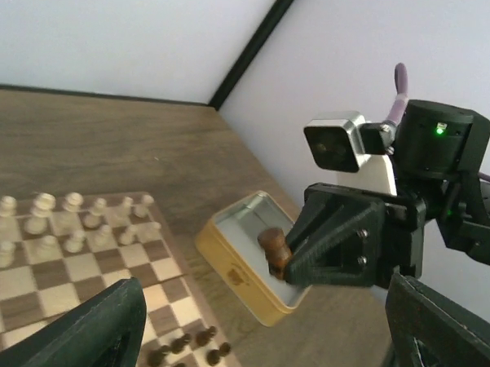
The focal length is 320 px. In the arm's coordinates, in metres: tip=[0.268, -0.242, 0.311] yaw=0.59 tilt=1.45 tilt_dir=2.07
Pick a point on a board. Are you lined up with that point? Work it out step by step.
Board: at (41, 289)
Spot straight below the gripper: below the image
Error right in the image ≈ -0.074 m
Error up in the image ≈ 0.139 m
Image right, in the arm's axes = (cos(yaw), sin(yaw)) = (cos(0.59), sin(0.59)) = (0.831, 0.556)
Image up, in the arm's axes = (-sin(yaw), cos(yaw)) = (-0.556, 0.831)
Move = error right × image right + error up × image up = -0.074 × (0.831, 0.556) + 0.139 × (-0.556, 0.831) = (-0.139, 0.074) m
Target = tip + move = (0.268, -0.242) + (-0.139, 0.074) = (0.129, -0.168) m
Length of the move = √((-0.139)² + 0.074²) = 0.157 m
Lined up (within 0.02 m)? 0.157 ≥ 0.02, so no
